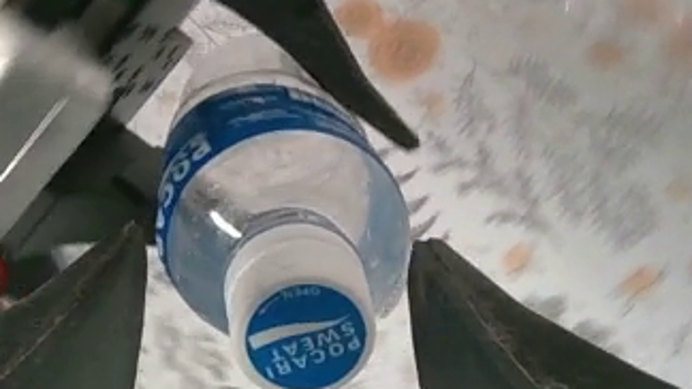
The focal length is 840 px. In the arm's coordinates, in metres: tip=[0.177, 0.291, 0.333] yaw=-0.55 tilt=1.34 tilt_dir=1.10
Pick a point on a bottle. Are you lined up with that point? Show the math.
Bottle: at (278, 187)
Spot straight below the gripper: (309, 282)
Gap right in the image ≈ -0.014 m
Gap up in the image ≈ 0.030 m
Image right, in the arm's axes = (cos(yaw), sin(yaw)) = (cos(-0.55), sin(-0.55)) = (0.853, -0.523)
Image up, in the arm's axes = (-sin(yaw), cos(yaw)) = (0.523, 0.853)
Move = gap right × image right + gap up × image up = -0.014 × (0.853, -0.523) + 0.030 × (0.523, 0.853) = (0.004, 0.033) m
Goal = tip + move = (0.177, 0.291) + (0.004, 0.033) = (0.181, 0.324) m
Distance to move = √(0.004² + 0.033²) = 0.033 m
Lined up (within 0.02 m)? 0.033 ≥ 0.02, so no
